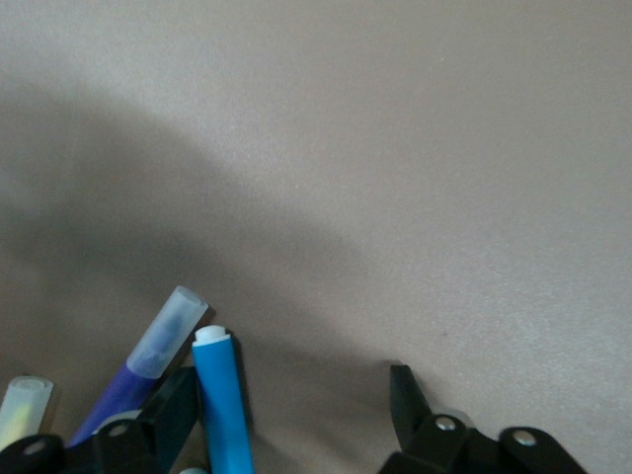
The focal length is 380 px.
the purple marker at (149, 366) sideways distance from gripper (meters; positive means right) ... -0.055
